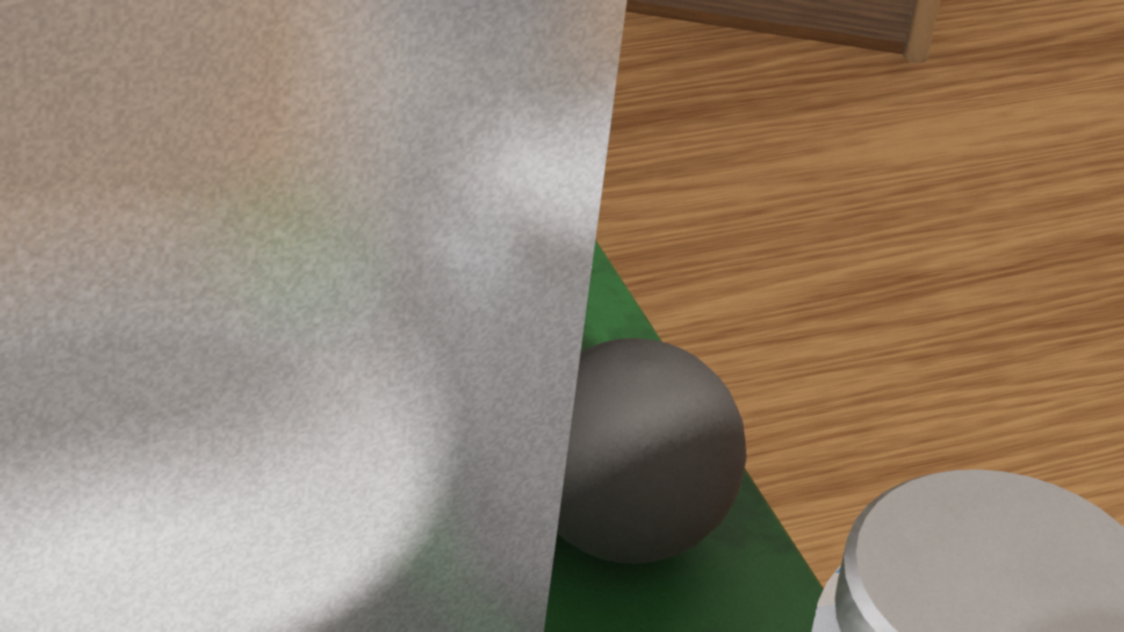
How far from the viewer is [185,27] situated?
413 mm

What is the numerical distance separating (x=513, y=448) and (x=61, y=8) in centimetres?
15.2

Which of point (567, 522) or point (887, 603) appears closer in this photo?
point (887, 603)

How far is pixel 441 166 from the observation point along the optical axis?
459 millimetres

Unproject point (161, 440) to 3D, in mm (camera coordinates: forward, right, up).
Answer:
(464, -71, -22)

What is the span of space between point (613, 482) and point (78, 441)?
0.188 metres

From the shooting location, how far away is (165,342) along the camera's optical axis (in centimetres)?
45.1

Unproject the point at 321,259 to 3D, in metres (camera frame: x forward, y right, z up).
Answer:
(0.458, -0.042, 0.010)

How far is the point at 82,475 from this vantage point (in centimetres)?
45.9

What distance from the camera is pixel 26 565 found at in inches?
18.32

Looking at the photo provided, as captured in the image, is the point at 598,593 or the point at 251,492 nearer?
the point at 251,492

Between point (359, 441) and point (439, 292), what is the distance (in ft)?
0.112

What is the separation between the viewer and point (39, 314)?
0.432m

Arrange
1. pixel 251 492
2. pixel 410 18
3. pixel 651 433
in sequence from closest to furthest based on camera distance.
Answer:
1. pixel 410 18
2. pixel 251 492
3. pixel 651 433

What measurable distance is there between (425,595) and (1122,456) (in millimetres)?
1346

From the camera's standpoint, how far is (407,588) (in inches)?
20.63

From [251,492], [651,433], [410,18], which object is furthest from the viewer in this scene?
[651,433]

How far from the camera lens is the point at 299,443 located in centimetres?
48.3

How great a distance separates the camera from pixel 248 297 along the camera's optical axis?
1.490 ft

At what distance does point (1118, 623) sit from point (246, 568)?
16.3 centimetres

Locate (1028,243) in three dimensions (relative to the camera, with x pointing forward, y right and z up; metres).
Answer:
(1.993, 0.353, 0.055)

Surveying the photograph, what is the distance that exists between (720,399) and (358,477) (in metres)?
0.152
